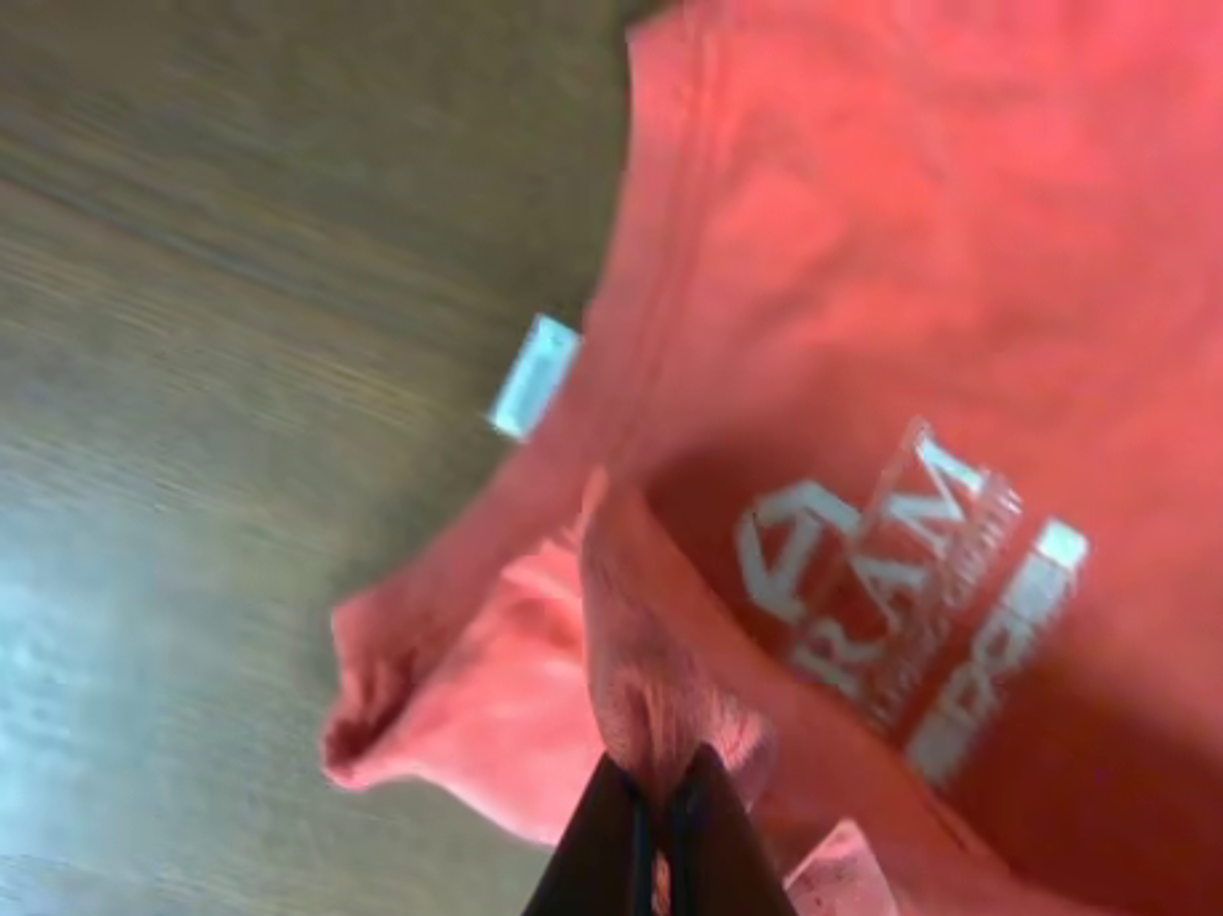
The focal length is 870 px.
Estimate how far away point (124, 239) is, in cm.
23.3
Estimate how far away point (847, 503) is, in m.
0.254
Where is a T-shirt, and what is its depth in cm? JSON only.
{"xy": [1045, 385], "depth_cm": 25.3}
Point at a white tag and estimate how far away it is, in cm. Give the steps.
Pixel: (551, 343)
Endpoints: (508, 435), (561, 324)
Size in pixels = √((561 - 508)² + (435 - 324)²) = 123 px
Real size ≈ 3.5 cm
Depth = focal length · real size / size in pixels = 870 · 3.5 / 123 = 24.8 cm
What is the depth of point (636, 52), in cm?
23.6
